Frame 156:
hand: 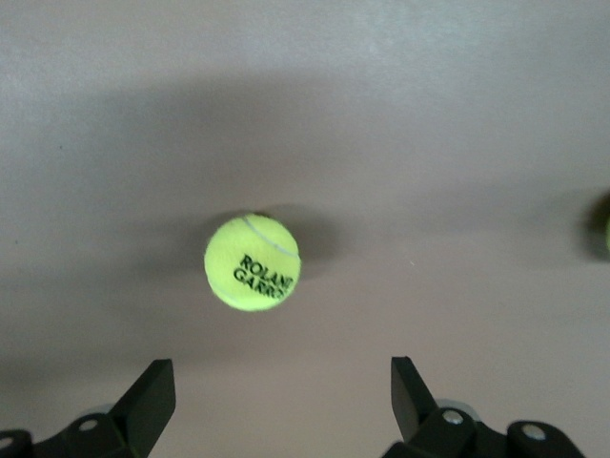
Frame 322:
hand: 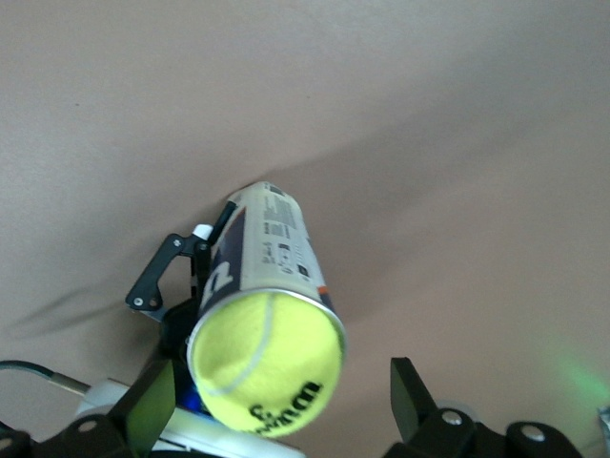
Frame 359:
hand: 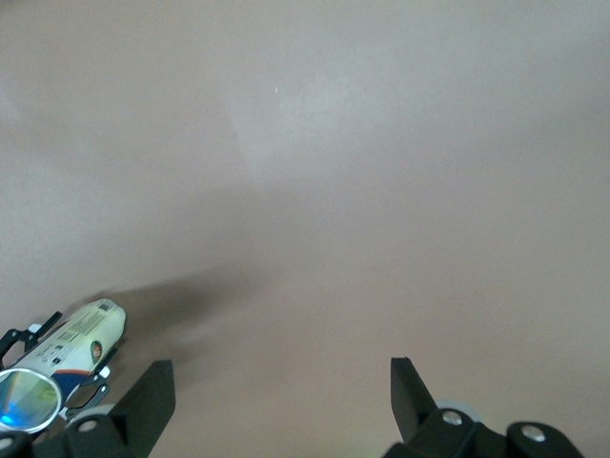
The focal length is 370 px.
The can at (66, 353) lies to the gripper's left.
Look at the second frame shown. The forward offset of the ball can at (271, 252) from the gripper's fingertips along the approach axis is 3.6 cm.
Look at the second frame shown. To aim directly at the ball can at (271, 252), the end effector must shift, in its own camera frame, up.
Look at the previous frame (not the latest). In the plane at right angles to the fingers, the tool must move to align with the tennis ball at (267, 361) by 0.6 cm to the left and 0.8 cm up.
